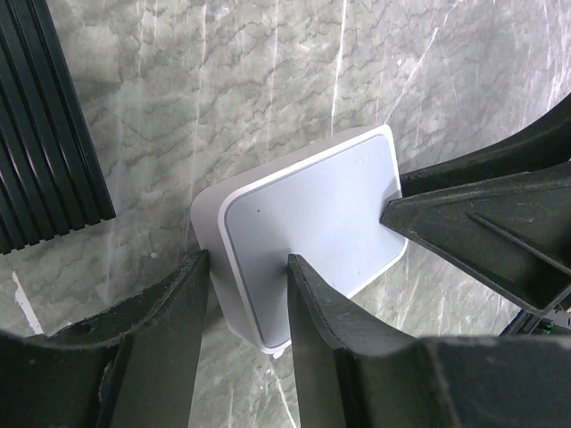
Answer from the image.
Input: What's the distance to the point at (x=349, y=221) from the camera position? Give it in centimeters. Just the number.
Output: 17.3
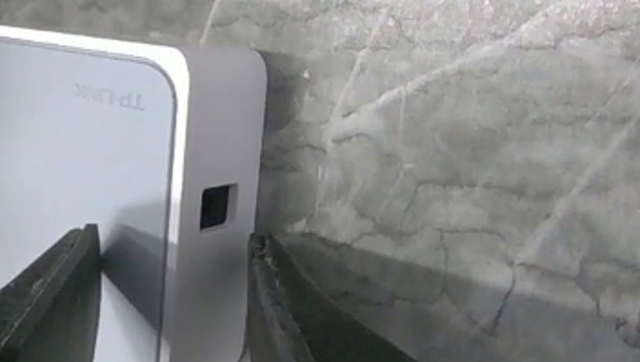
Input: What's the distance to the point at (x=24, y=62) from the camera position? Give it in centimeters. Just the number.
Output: 15.7
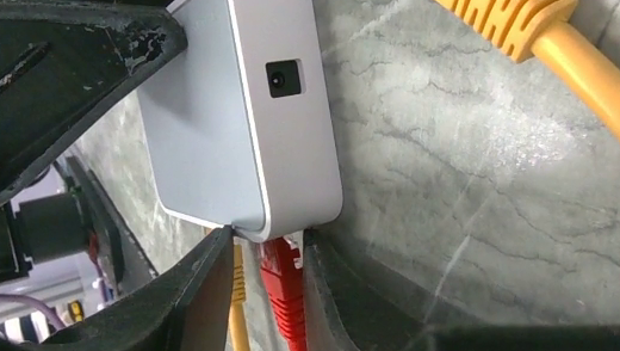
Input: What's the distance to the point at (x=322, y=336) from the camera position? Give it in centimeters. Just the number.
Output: 8.2
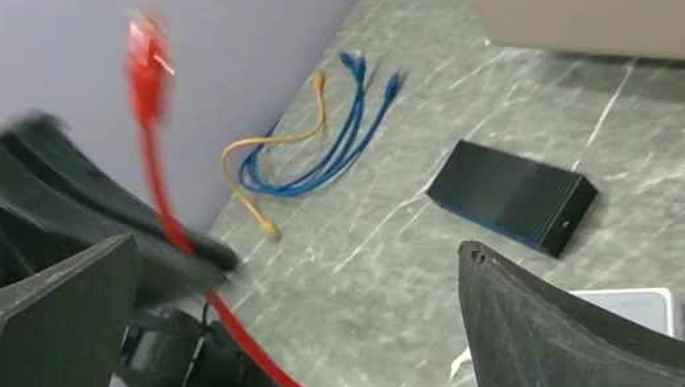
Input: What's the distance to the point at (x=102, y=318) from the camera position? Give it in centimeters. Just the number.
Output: 12.3
